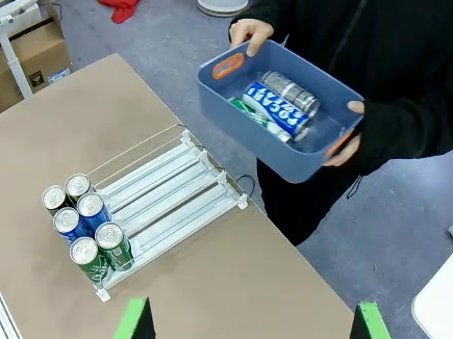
Q: Would you say the green can at (111, 238) is wider than 4 inches? Yes or no?
A: no
Q: Can you tell how far the blue tub is from the camera? Write numbers in words.
A: twenty-seven inches
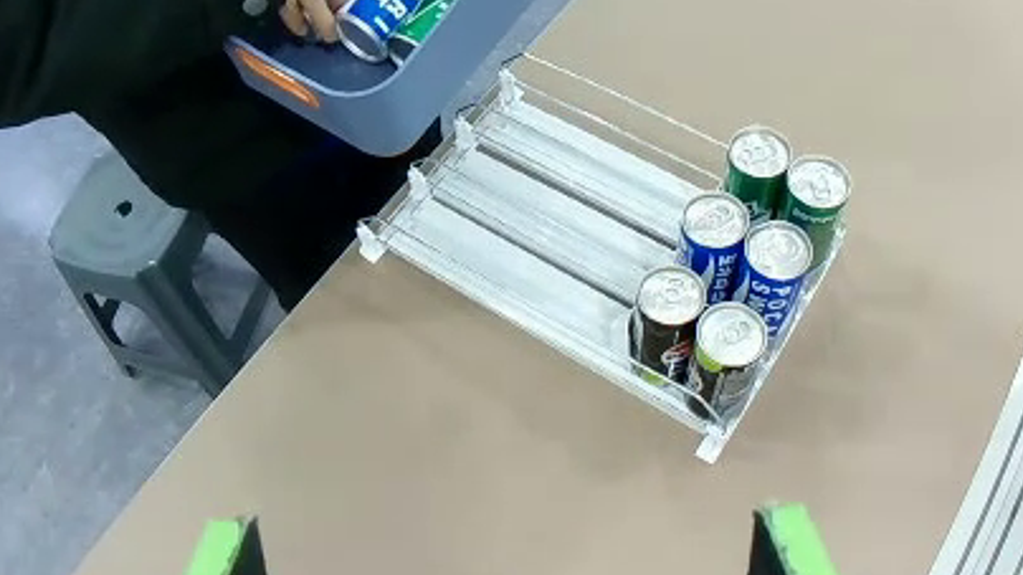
Q: Would you say the black can at (667, 312) is wider than 5 inches? Yes or no?
A: no
Q: Can you tell how far the black can at (667, 312) is from the camera? Write numbers in words.
A: twenty-six inches
